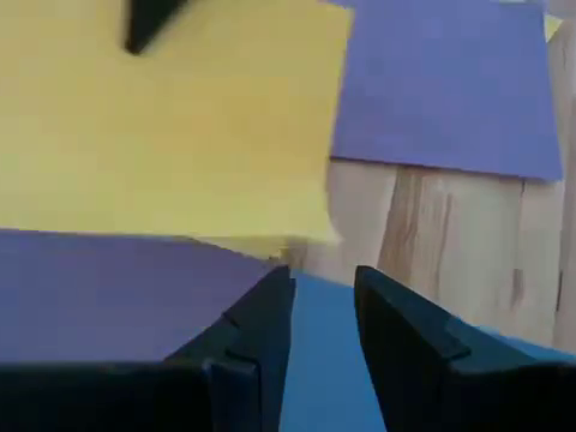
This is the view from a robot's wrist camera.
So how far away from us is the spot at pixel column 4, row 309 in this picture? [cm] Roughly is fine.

About 34 centimeters.

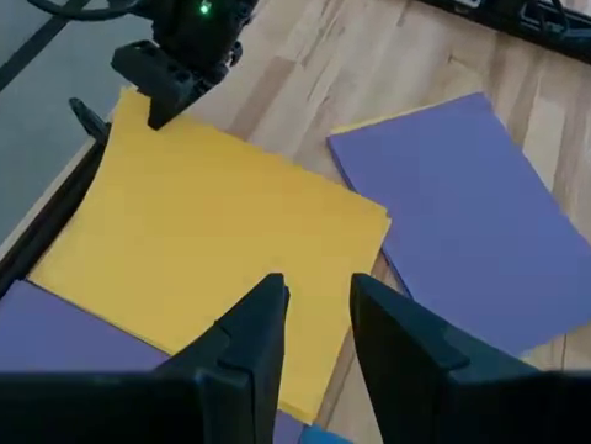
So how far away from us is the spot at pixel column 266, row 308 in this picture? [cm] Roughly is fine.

About 8 centimeters.

